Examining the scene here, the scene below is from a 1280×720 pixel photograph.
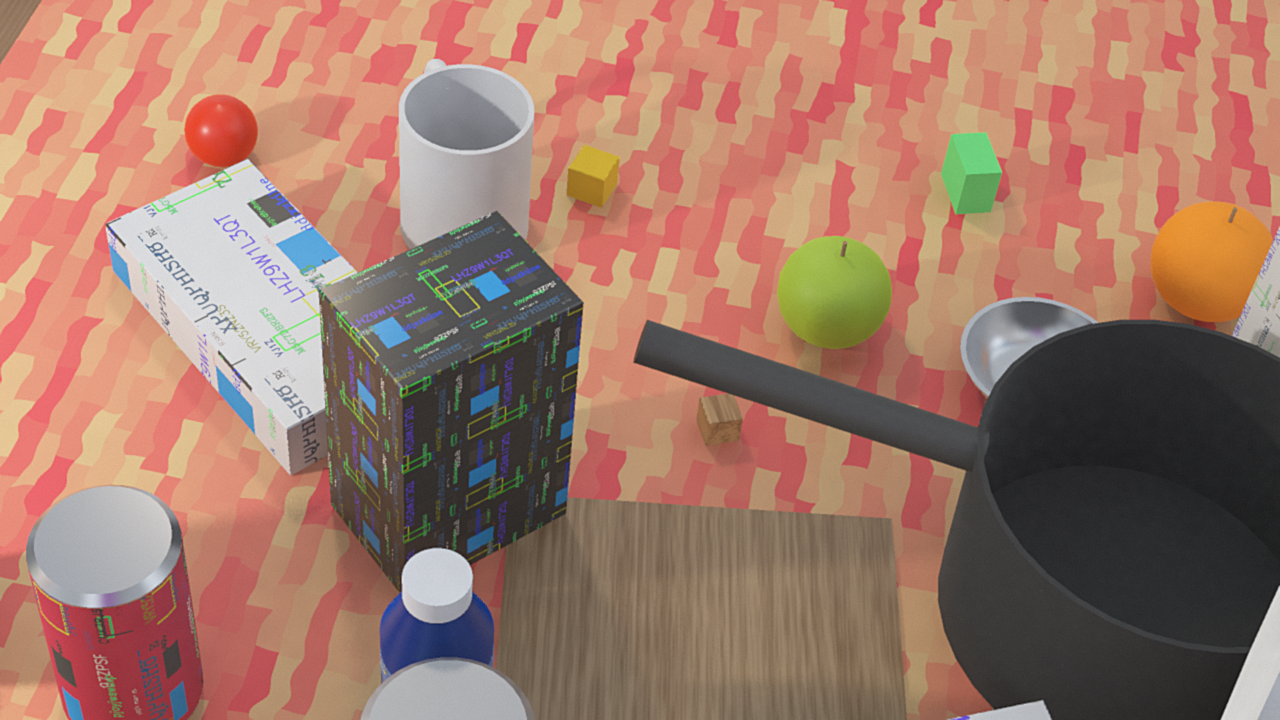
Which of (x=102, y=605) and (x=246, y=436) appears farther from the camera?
(x=246, y=436)

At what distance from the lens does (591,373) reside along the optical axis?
3.693 ft

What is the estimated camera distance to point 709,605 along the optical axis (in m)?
1.027

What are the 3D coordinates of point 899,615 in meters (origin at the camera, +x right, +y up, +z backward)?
(0.132, -0.130, -1.033)

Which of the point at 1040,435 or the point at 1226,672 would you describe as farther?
the point at 1040,435

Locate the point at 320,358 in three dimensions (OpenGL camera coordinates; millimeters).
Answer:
(-168, 1, -1066)

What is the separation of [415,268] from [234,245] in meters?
0.211

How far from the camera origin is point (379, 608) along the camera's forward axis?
101.2cm

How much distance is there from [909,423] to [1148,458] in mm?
200

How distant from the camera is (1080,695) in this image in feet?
3.102

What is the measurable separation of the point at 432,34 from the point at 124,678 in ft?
1.787

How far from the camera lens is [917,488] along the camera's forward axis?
3.574ft

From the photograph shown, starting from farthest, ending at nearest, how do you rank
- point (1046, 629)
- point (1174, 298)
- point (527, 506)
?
point (1174, 298) > point (527, 506) > point (1046, 629)

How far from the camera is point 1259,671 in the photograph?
0.423 metres

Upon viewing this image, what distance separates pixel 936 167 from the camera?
4.135ft

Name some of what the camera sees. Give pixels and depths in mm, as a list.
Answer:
- box (239, 299): 1089 mm
- mug (463, 124): 1181 mm

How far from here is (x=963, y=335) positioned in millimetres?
1135

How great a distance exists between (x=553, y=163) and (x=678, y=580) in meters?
0.315
